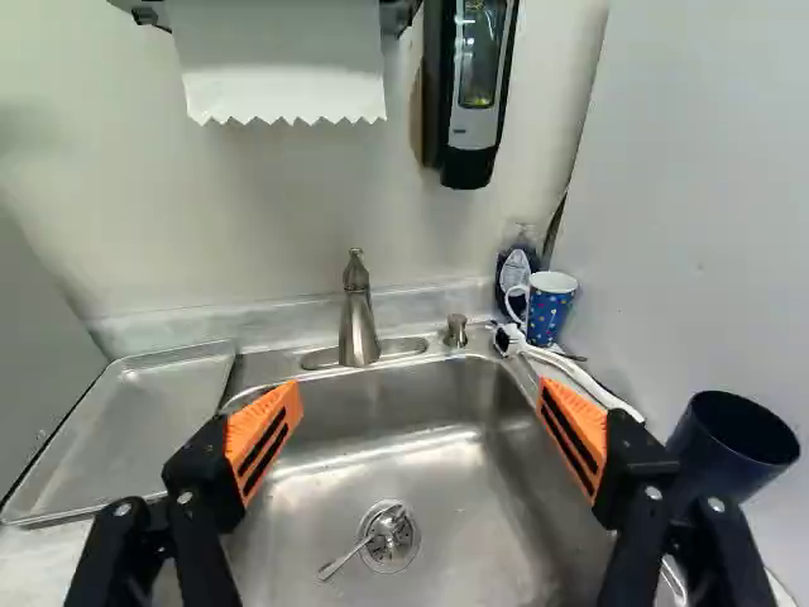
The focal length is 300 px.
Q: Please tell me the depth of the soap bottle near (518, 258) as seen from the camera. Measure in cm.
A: The depth is 60.8 cm.
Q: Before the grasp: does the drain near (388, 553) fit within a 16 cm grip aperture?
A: yep
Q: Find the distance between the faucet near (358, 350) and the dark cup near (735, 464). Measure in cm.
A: My estimate is 52.3 cm.
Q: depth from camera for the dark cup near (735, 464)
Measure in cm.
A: 25.7 cm, roughly.
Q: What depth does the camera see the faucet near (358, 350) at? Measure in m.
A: Close to 0.591 m.
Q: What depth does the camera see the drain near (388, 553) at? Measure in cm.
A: 51.8 cm or so.
